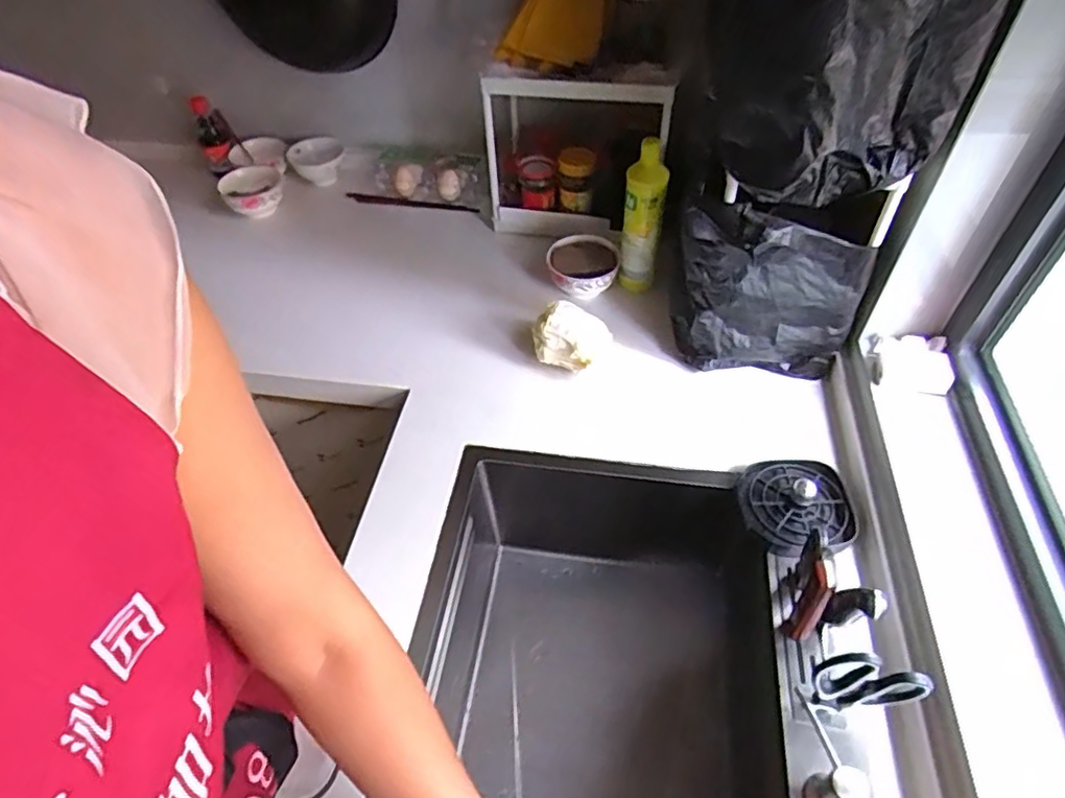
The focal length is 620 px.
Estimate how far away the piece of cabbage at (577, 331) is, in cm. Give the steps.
Edge pixels: (532, 337), (612, 337)
Physical size ~ 11.5 cm
Apparent size = 612 - 532 = 80 px
Depth = focal length * physical size / apparent size = 620 * 11.5 / 80 = 89.1 cm
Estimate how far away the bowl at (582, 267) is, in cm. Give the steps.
Edge pixels: (545, 264), (619, 264)
Physical size ~ 12.0 cm
Apparent size = 619 - 545 = 74 px
Depth = focal length * physical size / apparent size = 620 * 12.0 / 74 = 100.5 cm
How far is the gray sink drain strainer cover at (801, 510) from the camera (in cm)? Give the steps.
Edge pixels: (739, 508), (852, 508)
Physical size ~ 13.2 cm
Apparent size = 852 - 739 = 113 px
Depth = focal length * physical size / apparent size = 620 * 13.2 / 113 = 72.4 cm
